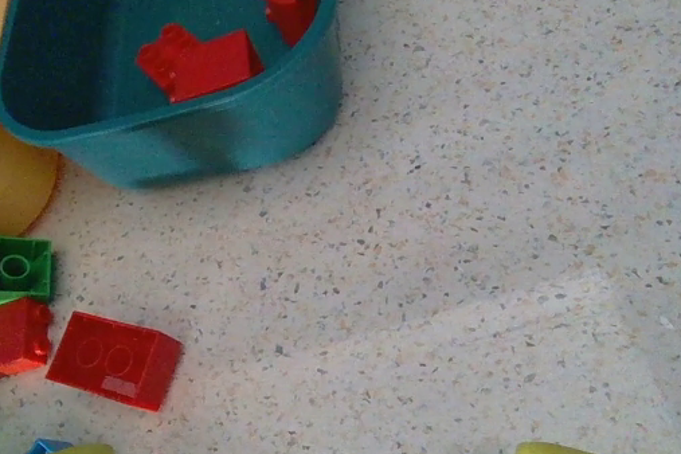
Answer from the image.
Input: Hit the green lego @ [15, 266] from its right side, as seen in the image: would it move toward the picture's middle?
Output: No.
Input: A robot computes the horizontal offset from the red lego @ [122, 363] to the green lego @ [15, 266] in image pixels, with x increasing rightward. Is that offset positive or negative?
Output: Negative.
Input: To centre the red lego @ [122, 363] in the next shot, should the wrist yaw right or left?
Output: Left.
